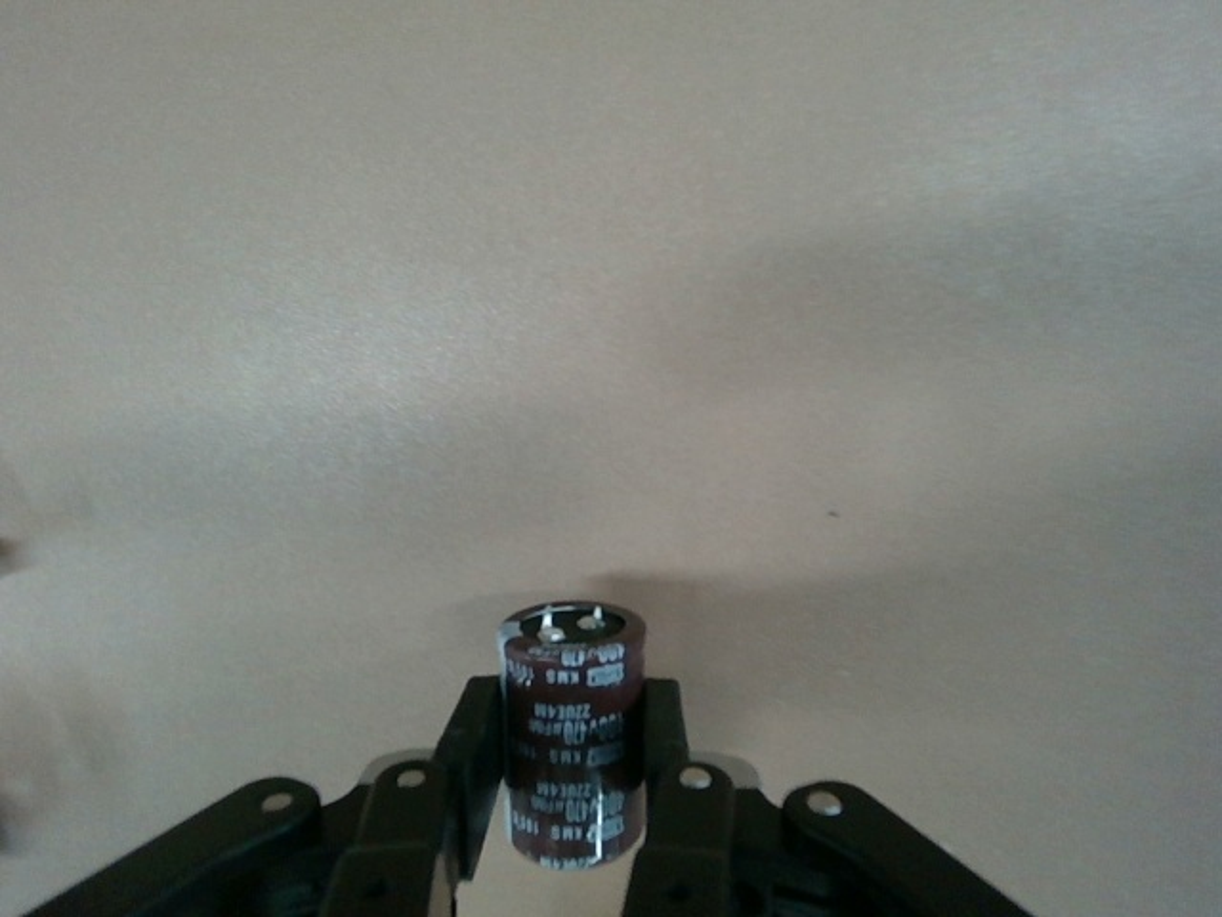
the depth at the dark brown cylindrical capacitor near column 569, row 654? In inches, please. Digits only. 5
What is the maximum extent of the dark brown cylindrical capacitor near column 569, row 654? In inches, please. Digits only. 2
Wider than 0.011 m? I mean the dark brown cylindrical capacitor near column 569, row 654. yes
